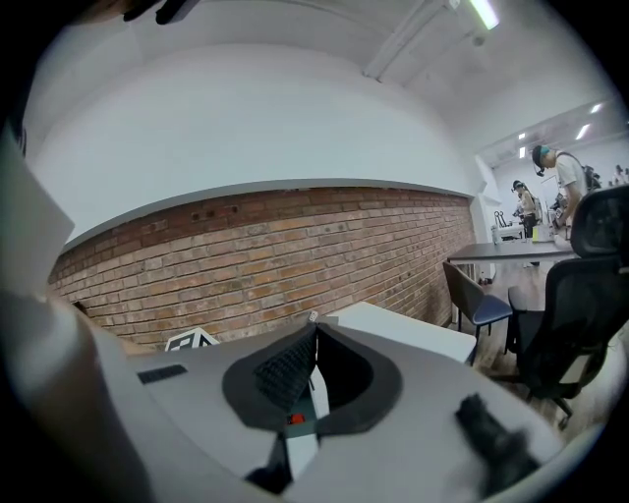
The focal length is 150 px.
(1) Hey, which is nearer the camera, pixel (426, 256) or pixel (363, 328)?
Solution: pixel (363, 328)
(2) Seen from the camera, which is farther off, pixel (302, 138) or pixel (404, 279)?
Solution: pixel (404, 279)
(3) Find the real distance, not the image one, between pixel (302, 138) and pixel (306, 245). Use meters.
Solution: 0.558 m
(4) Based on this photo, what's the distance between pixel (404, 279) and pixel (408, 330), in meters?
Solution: 0.614 m
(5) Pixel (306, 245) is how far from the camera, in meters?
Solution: 0.756 m
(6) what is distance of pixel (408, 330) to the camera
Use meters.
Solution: 0.455 m
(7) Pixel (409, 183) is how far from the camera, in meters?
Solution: 0.902 m
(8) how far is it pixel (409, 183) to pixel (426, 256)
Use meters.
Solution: 0.630 m
